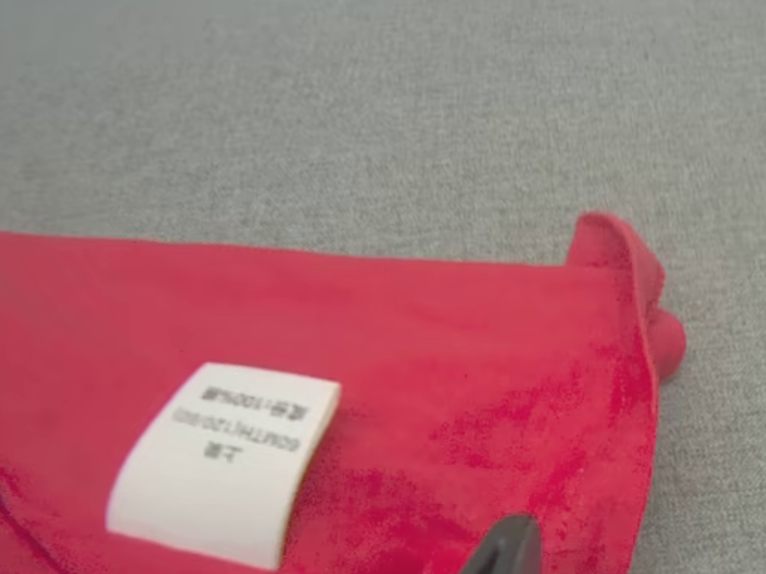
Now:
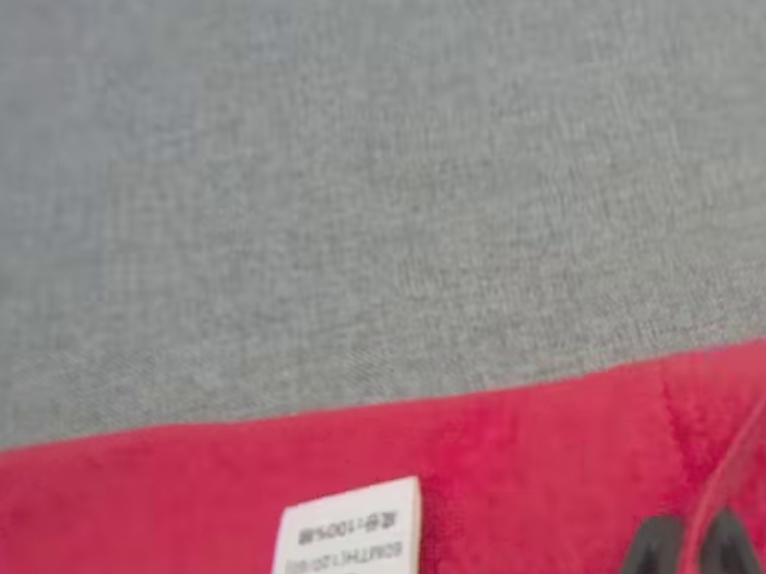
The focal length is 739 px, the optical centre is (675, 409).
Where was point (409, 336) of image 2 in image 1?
[513, 103]
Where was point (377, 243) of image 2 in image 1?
[501, 65]
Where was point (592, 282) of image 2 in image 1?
[629, 86]
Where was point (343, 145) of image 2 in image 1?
[486, 26]
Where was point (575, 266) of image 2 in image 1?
[620, 79]
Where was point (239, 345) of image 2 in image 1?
[411, 103]
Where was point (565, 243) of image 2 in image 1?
[615, 69]
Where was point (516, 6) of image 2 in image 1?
out of view
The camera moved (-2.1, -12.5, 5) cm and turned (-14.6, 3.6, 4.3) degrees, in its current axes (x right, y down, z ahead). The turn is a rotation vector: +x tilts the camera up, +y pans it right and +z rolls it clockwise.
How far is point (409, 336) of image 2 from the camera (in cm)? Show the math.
In image 1: (513, 103)
Lens distortion: small
Without the rotation = (513, 103) rotated by (14.6, -3.6, -4.3) degrees = (399, -140)
Parallax in y = -140 − 336 = -476 px
Pixels from centre = -140 − 409 = -549 px
Depth = (focal length × move down − pixels from centre × move ahead) ÷ parallax = (739 × (-12.5) − (-549) × 5) ÷ (-476) = (-9237.5 − (-2745)) ÷ (-476) = -6492.5 ÷ (-476) = 13.6 cm
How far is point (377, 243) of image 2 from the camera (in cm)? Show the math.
In image 1: (501, 65)
Lens distortion: small
Without the rotation = (501, 65) rotated by (14.6, -3.6, -4.3) degrees = (377, -192)
Parallax in y = -192 − 243 = -435 px
Pixels from centre = -192 − 409 = -601 px
Depth = (focal length × move down − pixels from centre × move ahead) ÷ parallax = (739 × (-12.5) − (-601) × 5) ÷ (-435) = (-9237.5 − (-3005)) ÷ (-435) = -6232.5 ÷ (-435) = 14.3 cm
